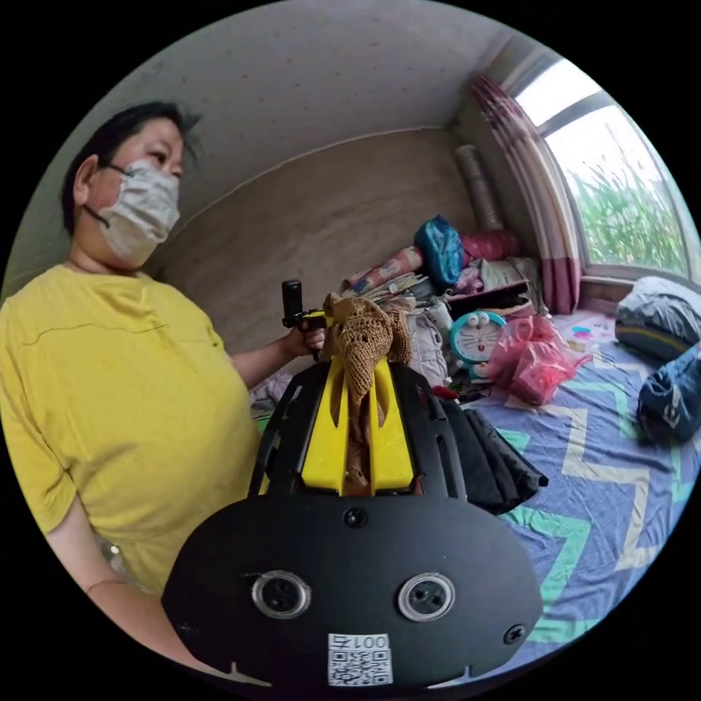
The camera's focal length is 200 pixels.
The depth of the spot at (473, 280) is 1.564 meters.
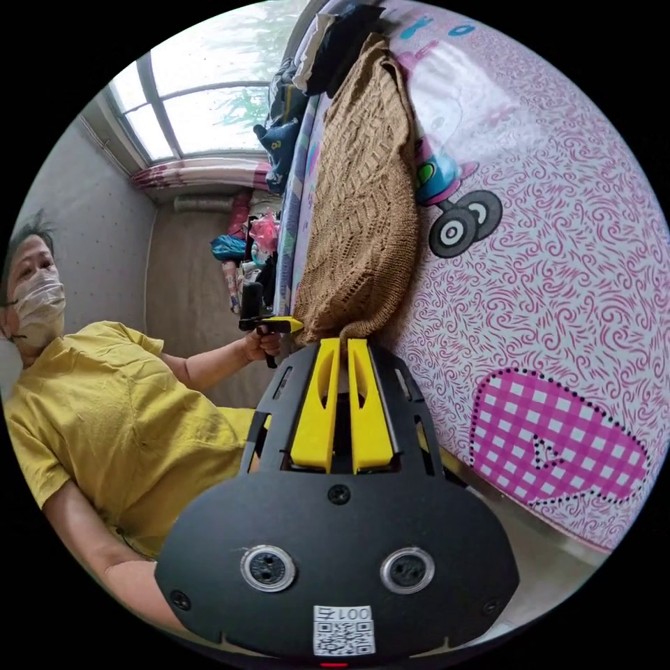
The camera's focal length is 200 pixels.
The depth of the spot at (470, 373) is 0.129 meters.
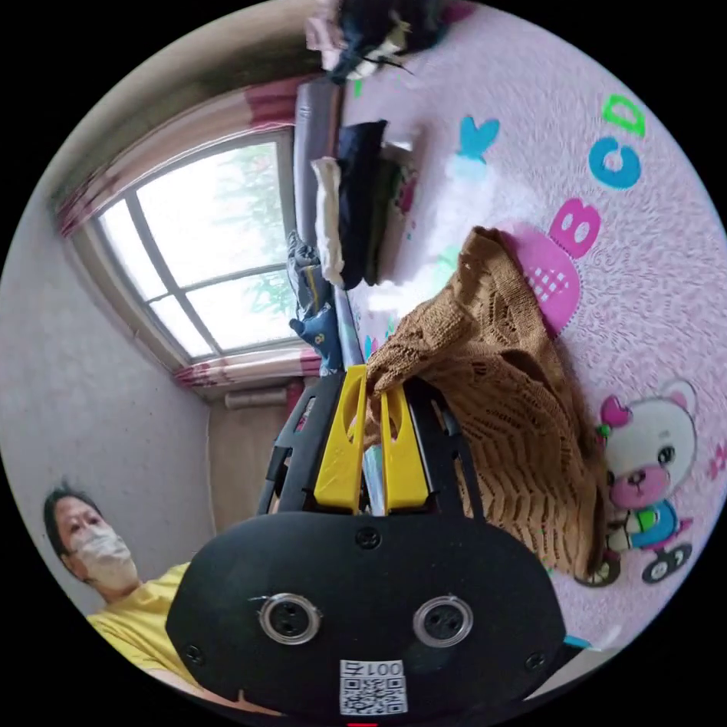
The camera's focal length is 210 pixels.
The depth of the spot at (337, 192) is 0.377 meters.
